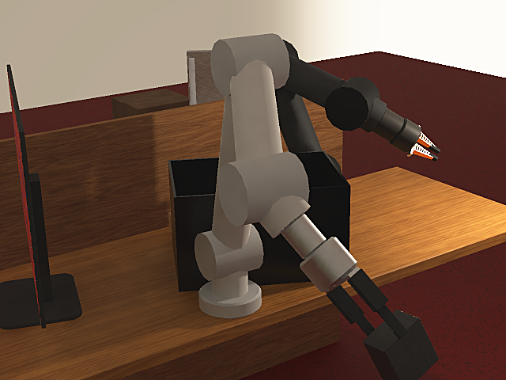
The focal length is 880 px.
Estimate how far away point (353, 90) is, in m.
2.056
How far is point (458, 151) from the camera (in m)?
5.268
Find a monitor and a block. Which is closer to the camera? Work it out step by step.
Monitor: at (23, 290), depth ≈ 191.8 cm
Block: at (402, 351), depth ≈ 131.4 cm
Depths: 131.4 < 191.8
Closer: block
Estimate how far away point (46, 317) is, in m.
1.794
